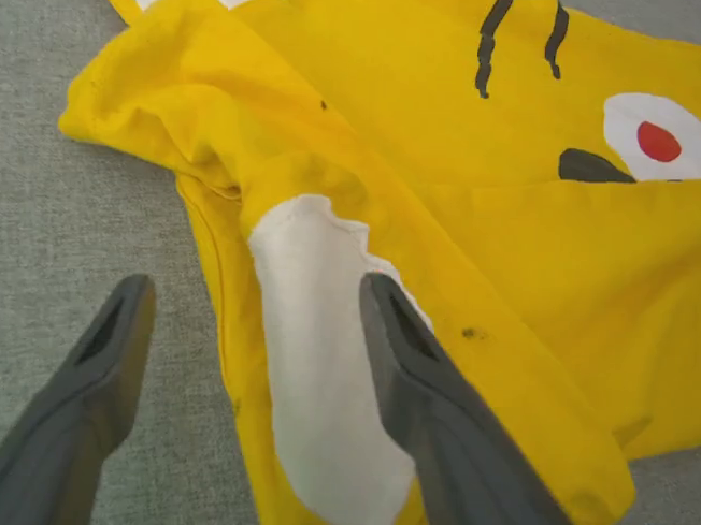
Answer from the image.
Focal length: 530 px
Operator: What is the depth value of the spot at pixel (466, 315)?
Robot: ~15.0 centimeters.
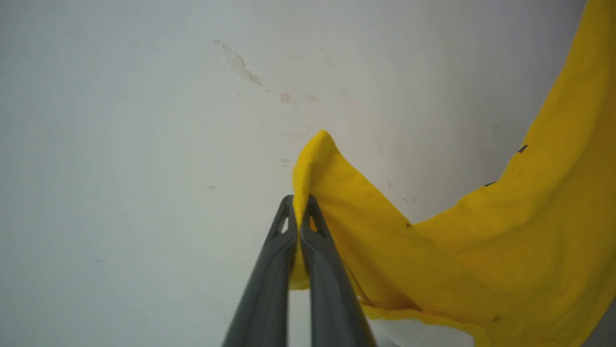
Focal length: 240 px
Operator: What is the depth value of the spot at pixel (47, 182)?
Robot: ~34.4 centimeters.
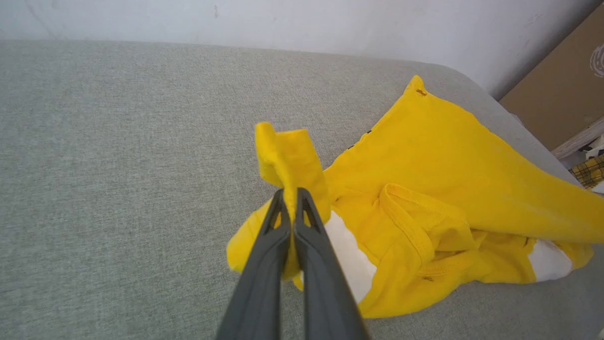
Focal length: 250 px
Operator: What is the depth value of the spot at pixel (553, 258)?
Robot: ~23.2 centimeters.
